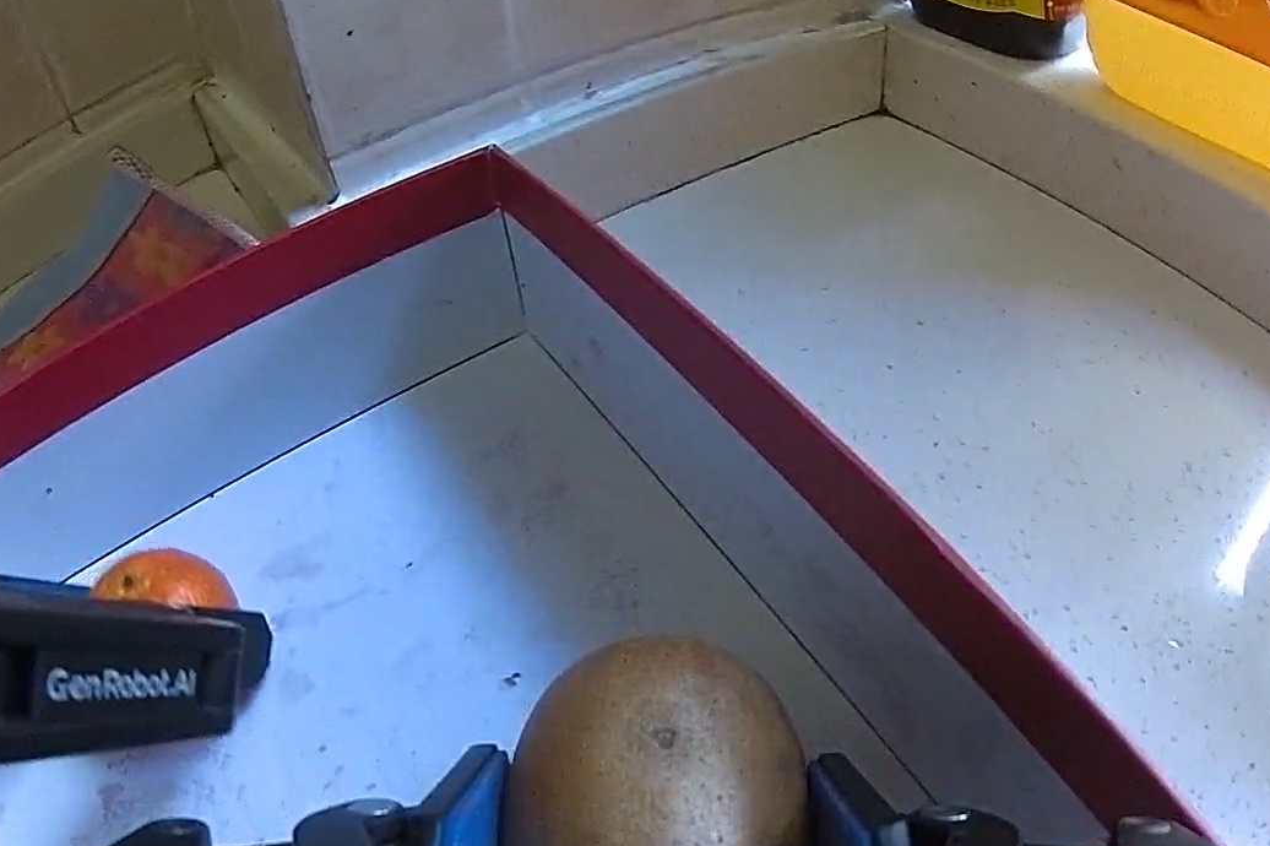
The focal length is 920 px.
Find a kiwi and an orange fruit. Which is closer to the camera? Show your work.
Kiwi: at (655, 806), depth ≈ 11.9 cm
Orange fruit: at (178, 579), depth ≈ 19.4 cm
Comparison: 11.9 < 19.4
Answer: kiwi
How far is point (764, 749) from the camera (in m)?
0.13
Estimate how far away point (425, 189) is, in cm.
22.1
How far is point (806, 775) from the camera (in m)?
0.14
